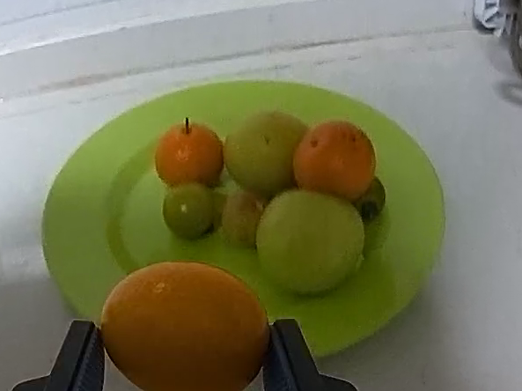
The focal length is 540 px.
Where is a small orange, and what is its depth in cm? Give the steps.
Position in the image: (182, 328)
Edges: (103, 307), (263, 355)
Apparent size = sqrt((263 - 103)**2 + (355 - 307)**2) = 167 px
Actual size ~ 3.6 cm
Distance from the camera = focal length * actual size / apparent size = 540 * 3.6 / 167 = 11.6 cm
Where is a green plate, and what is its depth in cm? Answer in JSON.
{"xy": [104, 228], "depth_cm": 29.7}
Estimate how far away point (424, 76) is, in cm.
39.4
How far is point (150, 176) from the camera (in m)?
0.331
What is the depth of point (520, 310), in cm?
22.9
